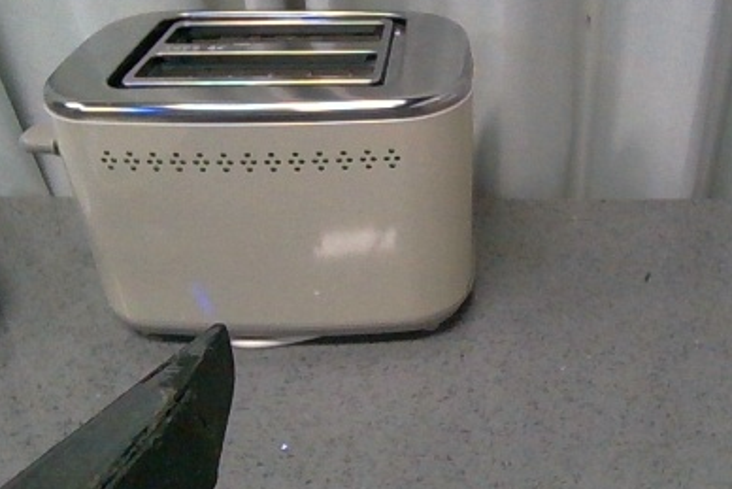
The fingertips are 280 millimeters off the tabletop.
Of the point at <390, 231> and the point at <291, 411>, the point at <390, 231> is higher.
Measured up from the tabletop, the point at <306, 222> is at 107 millimeters.
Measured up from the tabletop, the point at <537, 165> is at 24 millimeters.
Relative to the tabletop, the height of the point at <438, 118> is 169 millimeters.
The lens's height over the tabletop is 350 millimeters.
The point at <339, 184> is 133 millimeters above the tabletop.
